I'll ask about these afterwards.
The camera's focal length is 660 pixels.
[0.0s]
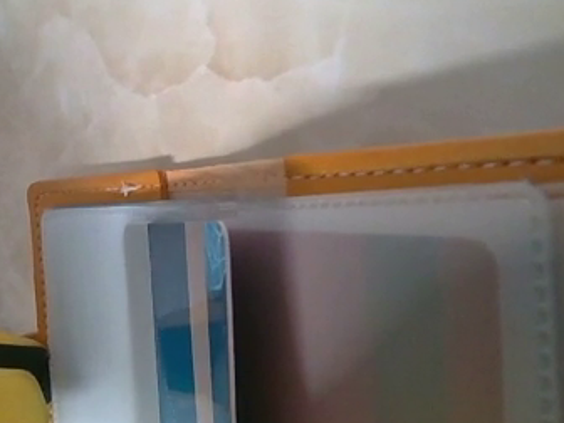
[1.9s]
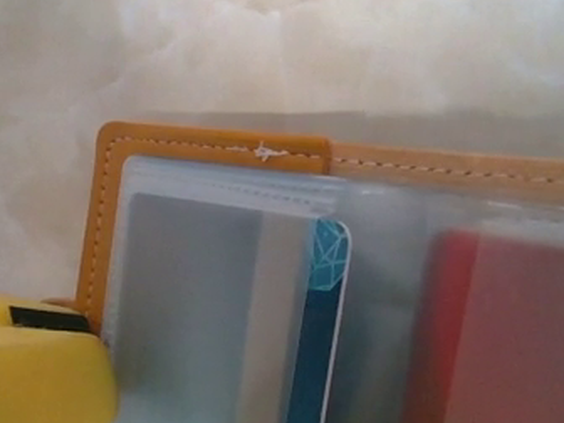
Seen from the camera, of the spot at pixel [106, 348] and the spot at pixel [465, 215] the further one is the spot at pixel [106, 348].
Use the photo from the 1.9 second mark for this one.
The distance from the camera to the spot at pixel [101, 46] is 144 millimetres.
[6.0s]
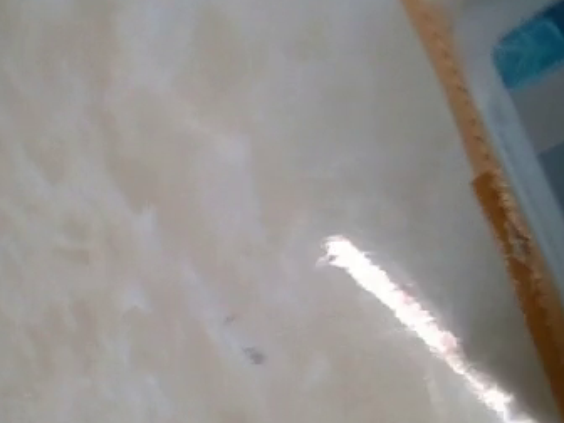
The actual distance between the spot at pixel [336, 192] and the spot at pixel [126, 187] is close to 64 millimetres.
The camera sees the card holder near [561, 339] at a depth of 102 millimetres.
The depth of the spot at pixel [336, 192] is 128 millimetres.
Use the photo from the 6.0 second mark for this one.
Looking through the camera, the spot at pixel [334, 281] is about 130 millimetres away.
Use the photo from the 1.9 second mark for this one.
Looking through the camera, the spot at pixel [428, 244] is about 95 millimetres away.
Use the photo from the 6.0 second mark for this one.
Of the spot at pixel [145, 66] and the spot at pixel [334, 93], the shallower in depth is the spot at pixel [334, 93].
